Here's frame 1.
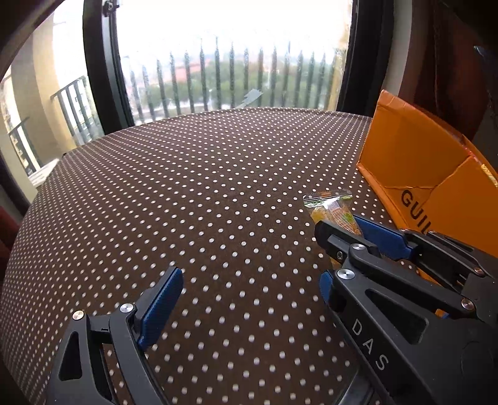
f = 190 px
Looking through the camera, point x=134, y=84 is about 13.6 in away.
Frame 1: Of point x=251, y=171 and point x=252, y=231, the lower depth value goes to point x=252, y=231.
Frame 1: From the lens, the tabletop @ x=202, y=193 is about 7.1 in away.
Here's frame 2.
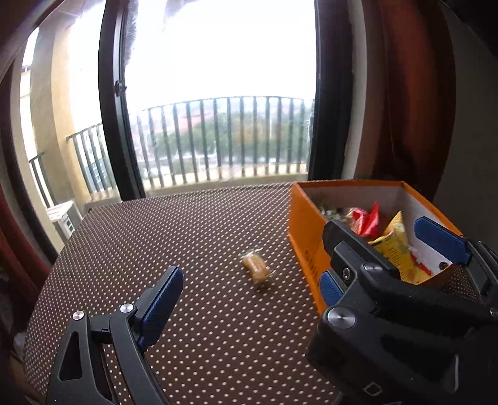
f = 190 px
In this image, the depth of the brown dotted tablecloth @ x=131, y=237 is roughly 14.2 in.
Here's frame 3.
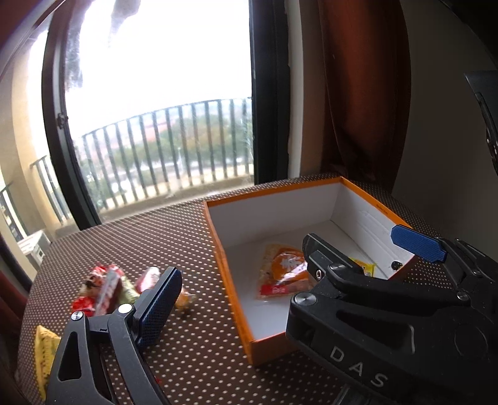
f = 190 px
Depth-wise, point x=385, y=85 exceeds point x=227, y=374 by 8.4 in.
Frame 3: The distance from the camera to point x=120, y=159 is 20.3 in.
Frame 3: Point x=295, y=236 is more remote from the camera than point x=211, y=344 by 6.7 in.
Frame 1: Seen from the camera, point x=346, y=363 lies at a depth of 3.4 in.
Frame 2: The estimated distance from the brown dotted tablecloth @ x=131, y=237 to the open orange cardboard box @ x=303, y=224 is 13.9 in.
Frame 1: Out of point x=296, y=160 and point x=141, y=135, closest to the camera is point x=296, y=160.
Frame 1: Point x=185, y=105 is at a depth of 18.2 in.
